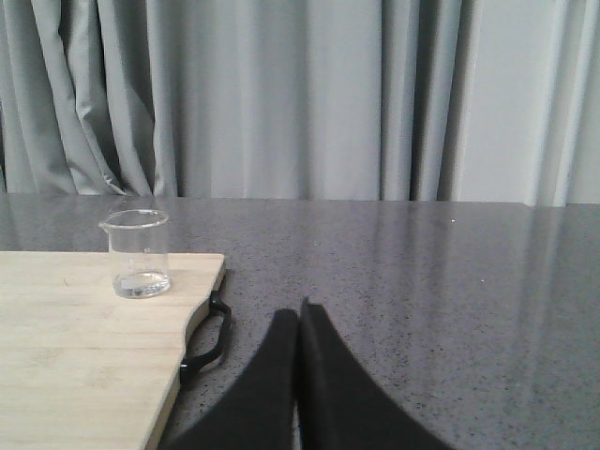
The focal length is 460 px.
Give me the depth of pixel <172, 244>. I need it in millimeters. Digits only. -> 550
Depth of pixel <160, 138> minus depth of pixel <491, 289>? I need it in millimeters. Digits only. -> 310
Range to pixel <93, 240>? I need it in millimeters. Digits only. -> 559
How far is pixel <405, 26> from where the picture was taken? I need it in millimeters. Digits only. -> 707
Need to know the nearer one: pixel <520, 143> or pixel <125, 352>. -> pixel <125, 352>
